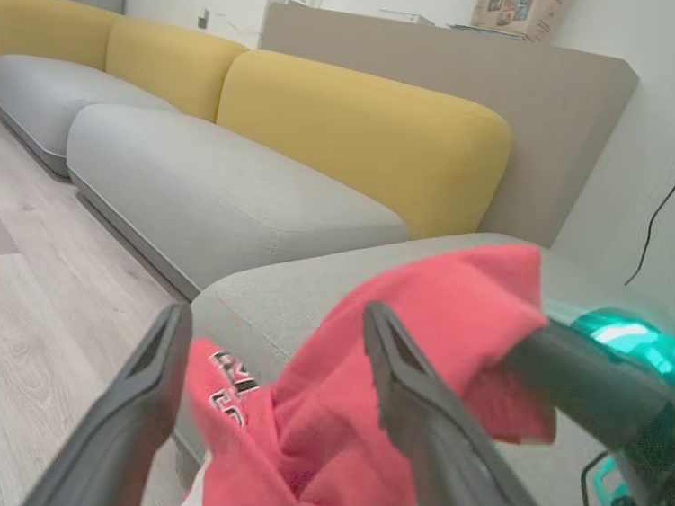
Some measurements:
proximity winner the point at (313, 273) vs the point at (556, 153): The point at (313, 273).
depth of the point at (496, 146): 128 cm.
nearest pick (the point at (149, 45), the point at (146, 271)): The point at (146, 271).
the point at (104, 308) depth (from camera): 100 cm.
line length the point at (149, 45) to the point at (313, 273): 204 cm.
